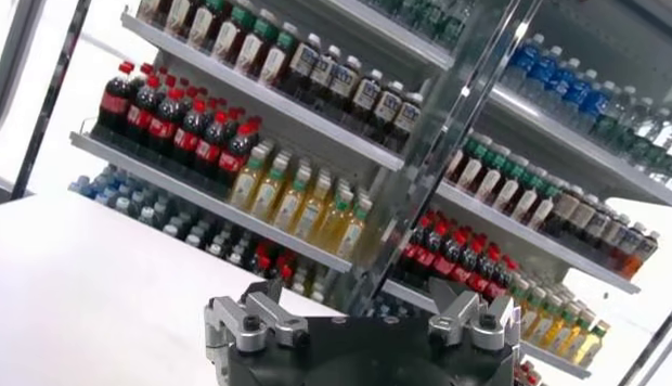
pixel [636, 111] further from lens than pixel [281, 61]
yes

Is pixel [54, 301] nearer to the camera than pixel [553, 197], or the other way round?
pixel [54, 301]

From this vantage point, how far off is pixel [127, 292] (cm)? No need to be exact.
43cm

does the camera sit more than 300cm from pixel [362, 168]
no

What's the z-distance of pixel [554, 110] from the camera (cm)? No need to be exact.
119cm

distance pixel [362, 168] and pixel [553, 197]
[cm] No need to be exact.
69cm

